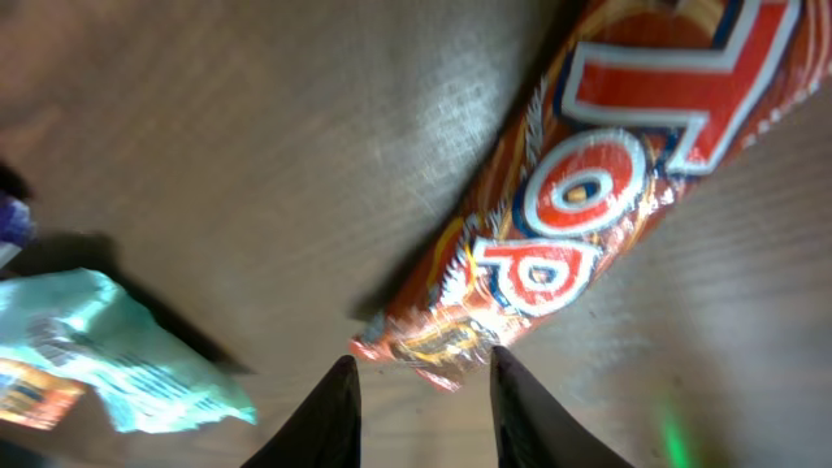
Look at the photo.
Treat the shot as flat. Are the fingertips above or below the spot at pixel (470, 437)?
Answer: above
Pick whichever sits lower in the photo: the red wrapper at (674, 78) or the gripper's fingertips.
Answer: the gripper's fingertips
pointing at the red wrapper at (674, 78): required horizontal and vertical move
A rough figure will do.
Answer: right 4cm, then up 7cm
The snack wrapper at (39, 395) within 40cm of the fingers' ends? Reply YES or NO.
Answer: YES
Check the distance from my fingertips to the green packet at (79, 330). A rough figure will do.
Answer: 15cm
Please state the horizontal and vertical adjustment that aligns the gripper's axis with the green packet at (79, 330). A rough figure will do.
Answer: left 13cm, then down 3cm
